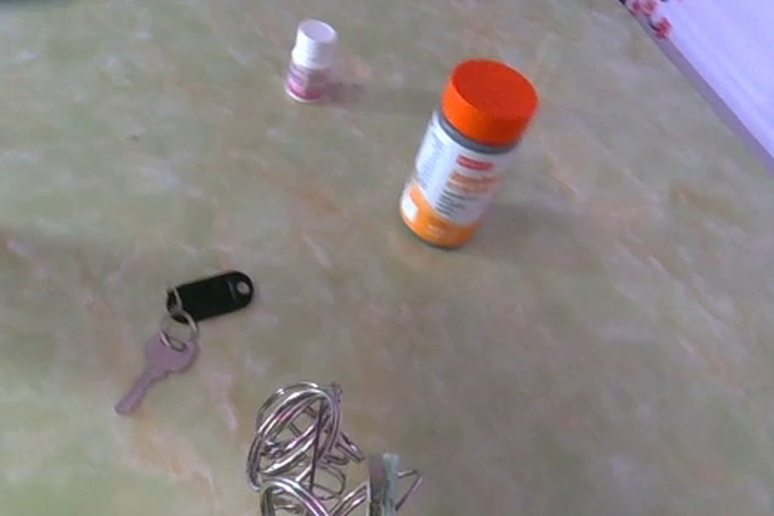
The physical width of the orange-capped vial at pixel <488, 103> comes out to 4.9 centimeters.
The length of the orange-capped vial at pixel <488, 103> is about 11.5 centimeters.
